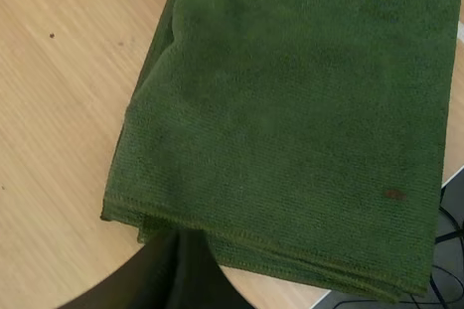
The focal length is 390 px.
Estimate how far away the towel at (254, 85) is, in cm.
26.3
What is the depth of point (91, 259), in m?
0.24
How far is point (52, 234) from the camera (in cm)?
24.2
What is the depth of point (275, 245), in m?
0.23
